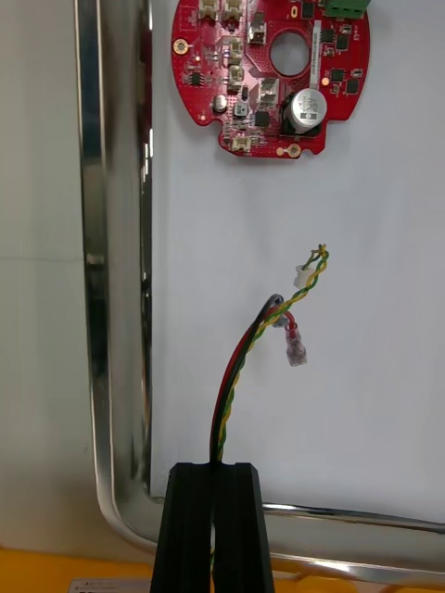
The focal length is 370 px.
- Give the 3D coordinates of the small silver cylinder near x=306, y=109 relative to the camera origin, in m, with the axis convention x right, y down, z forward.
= (0.039, -0.080, 0.155)
